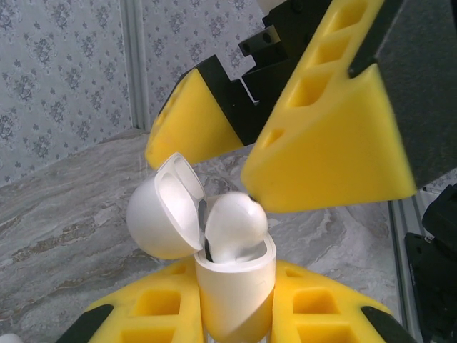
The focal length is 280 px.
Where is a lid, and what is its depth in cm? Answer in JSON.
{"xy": [162, 209], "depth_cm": 6.1}
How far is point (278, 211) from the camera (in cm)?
7.5
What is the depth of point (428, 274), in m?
0.391
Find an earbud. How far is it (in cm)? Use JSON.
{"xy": [237, 224], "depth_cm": 6.6}
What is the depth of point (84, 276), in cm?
37.4
